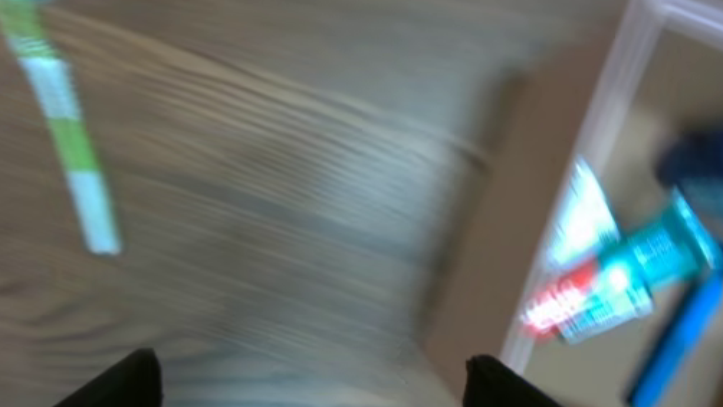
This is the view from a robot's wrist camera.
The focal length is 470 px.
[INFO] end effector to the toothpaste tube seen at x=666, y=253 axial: 14.7 cm
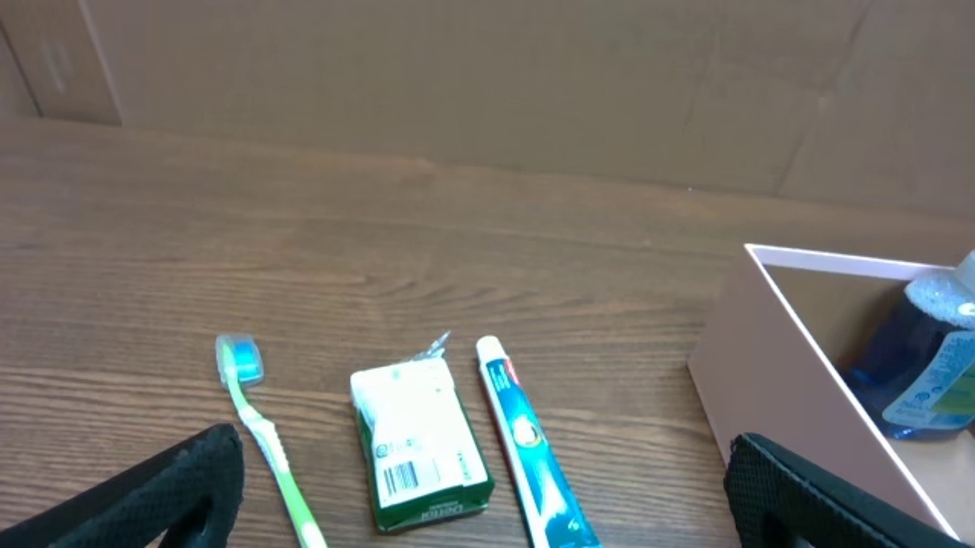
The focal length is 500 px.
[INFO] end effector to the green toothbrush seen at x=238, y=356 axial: 17.7 cm
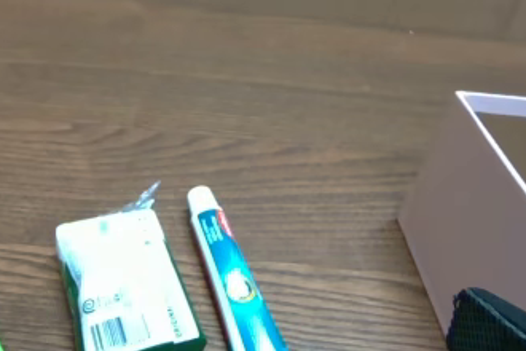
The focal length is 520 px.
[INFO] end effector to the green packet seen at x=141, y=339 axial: 9.3 cm
